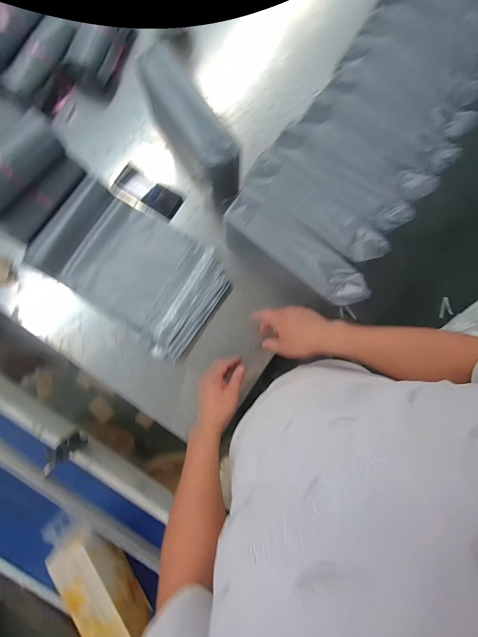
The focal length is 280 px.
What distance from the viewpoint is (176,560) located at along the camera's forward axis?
386mm

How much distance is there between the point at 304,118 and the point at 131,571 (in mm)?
1138

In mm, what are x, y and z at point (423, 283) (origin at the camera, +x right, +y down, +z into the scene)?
(1044, -199, 1579)

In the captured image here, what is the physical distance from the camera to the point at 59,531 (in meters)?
0.660

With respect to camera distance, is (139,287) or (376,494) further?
(139,287)

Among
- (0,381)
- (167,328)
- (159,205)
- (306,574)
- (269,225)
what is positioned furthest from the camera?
(0,381)

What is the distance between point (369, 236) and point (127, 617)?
1.005 m

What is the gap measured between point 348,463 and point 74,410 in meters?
1.524

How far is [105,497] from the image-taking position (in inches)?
28.84

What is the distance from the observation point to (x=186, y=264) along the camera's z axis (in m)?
0.658

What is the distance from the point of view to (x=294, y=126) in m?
0.593

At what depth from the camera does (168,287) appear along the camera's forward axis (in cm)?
65.3

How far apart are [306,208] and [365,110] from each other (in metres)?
0.273

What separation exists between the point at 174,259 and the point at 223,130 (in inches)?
11.50

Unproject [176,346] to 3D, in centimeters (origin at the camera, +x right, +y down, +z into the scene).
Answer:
(-14.2, 6.5, 63.6)

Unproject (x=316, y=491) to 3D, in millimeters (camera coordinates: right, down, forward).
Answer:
(65, 147, 237)

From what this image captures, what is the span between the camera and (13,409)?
2.437ft

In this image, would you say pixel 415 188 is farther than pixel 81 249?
No

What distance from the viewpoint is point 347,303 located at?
0.547 m

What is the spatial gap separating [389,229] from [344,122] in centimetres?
25.9

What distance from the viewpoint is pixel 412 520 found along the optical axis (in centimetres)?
17.4

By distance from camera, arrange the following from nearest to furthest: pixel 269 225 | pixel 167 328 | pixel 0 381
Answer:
1. pixel 269 225
2. pixel 167 328
3. pixel 0 381
